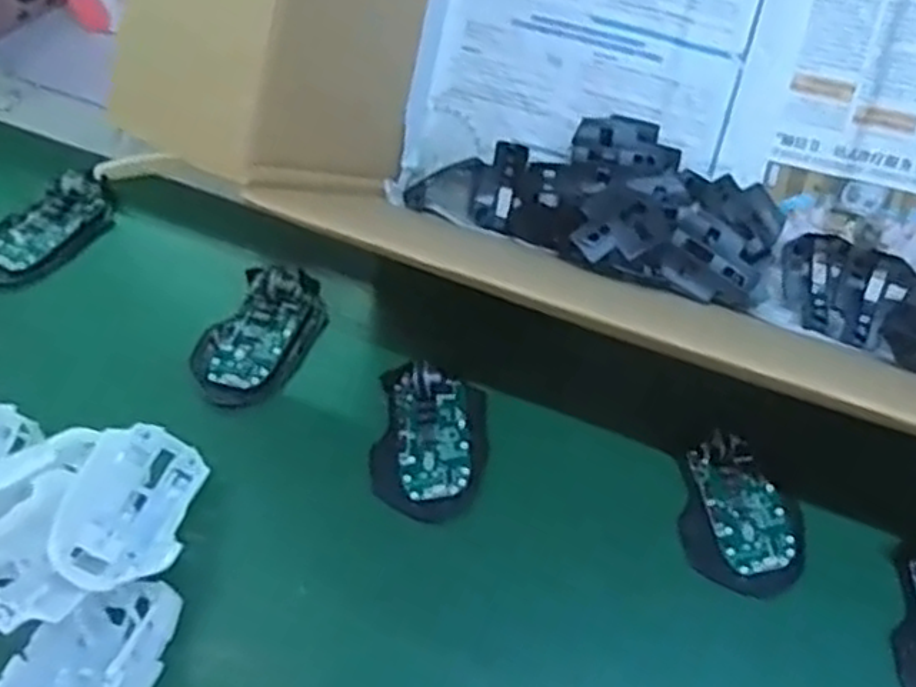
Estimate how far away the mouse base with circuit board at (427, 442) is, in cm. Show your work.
Endpoints: (425, 364), (425, 523)
Physical span ≈ 10.4 cm
Apparent span = 523 - 364 = 159 px
Focal length ≈ 890 px
Distance = focal length · physical span / apparent span = 890 · 10.4 / 159 = 58.2 cm
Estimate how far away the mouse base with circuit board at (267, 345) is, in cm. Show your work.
Endpoints: (306, 272), (213, 403)
Physical span ≈ 11.6 cm
Apparent span = √((306 - 213)² + (403 - 272)²) = 161 px
Distance = focal length · physical span / apparent span = 890 · 11.6 / 161 = 64.1 cm
